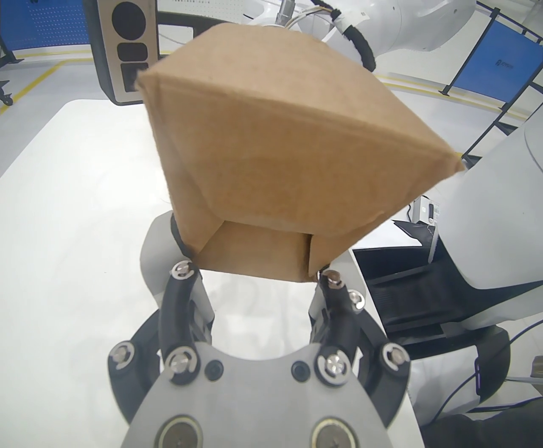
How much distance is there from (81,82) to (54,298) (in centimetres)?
260.2

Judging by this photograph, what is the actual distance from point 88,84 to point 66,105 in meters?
2.041

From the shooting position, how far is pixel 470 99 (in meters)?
2.951

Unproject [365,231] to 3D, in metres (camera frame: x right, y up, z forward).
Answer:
(0.040, -0.001, 0.076)

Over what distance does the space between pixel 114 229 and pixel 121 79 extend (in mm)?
234

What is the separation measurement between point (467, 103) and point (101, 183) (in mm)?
4603

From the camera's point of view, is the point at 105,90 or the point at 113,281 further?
the point at 113,281

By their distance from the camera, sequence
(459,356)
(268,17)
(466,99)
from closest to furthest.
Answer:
(268,17) < (459,356) < (466,99)

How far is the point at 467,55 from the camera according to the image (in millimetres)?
2517

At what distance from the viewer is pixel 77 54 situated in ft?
7.137

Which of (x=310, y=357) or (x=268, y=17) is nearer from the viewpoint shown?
(x=310, y=357)

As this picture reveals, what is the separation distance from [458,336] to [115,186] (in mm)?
987

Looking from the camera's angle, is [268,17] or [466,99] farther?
[466,99]

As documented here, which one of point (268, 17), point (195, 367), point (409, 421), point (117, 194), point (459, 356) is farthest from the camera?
point (459, 356)

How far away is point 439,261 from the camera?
1.889 ft

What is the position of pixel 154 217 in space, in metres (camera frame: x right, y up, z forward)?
(-0.162, 0.016, 0.311)

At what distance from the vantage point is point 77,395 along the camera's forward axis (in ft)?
0.581

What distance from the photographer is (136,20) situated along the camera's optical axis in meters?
0.101

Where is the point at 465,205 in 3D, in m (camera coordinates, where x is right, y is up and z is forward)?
(0.328, 0.035, 0.303)

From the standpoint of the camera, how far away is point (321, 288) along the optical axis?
0.294ft

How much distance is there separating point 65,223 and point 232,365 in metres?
0.358

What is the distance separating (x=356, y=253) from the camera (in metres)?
0.639

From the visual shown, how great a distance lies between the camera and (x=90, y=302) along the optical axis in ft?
0.755
